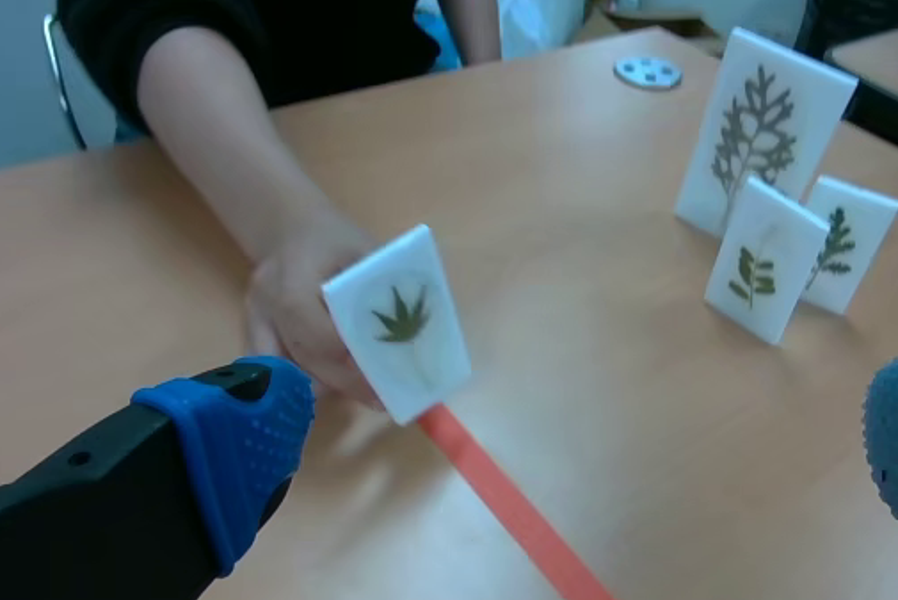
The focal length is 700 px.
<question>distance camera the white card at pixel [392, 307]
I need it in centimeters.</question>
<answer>33 cm</answer>
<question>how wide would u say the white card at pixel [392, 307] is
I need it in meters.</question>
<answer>0.06 m</answer>
